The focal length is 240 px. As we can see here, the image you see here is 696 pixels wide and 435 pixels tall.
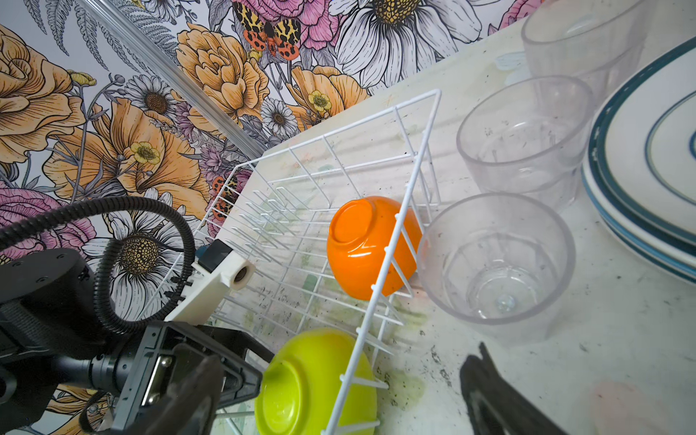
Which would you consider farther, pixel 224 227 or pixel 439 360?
pixel 224 227

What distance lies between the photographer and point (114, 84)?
62.9cm

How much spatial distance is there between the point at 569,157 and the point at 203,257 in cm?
31.4

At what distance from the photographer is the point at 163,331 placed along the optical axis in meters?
0.173

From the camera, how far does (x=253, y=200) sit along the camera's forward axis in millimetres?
686

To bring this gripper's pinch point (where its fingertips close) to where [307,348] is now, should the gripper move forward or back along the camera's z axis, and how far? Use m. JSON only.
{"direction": "forward", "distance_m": 0.122}

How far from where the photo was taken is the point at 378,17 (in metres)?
0.457

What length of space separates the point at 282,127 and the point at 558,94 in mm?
725

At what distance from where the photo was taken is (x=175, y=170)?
28.33 inches

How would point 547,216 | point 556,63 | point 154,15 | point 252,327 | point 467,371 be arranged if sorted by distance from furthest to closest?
point 154,15, point 252,327, point 556,63, point 547,216, point 467,371

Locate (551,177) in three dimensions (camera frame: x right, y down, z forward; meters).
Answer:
(0.153, -0.036, 0.176)

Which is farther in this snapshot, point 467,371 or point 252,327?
point 252,327

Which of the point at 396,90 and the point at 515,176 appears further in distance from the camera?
the point at 396,90

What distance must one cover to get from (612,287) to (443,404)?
0.482 ft

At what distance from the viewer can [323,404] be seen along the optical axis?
0.183 meters

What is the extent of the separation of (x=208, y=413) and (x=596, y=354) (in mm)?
230

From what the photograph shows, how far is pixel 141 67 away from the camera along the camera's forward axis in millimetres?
673

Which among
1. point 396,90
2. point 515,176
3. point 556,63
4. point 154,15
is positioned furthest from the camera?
point 154,15

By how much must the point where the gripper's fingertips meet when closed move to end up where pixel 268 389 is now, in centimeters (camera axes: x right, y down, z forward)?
(-6.1, 7.6, 11.2)

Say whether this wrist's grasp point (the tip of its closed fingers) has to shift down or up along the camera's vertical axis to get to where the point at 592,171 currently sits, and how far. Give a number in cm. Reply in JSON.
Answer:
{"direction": "up", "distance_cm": 9.1}

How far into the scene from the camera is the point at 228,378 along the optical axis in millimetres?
175

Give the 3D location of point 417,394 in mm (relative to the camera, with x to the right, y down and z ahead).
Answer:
(66, 134, 212)

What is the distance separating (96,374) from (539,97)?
1.386ft

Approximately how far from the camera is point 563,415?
6.16 inches

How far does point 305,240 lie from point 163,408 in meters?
0.365

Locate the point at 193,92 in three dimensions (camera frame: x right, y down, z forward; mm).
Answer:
(-454, -397, 747)

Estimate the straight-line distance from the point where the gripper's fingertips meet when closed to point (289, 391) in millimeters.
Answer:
126
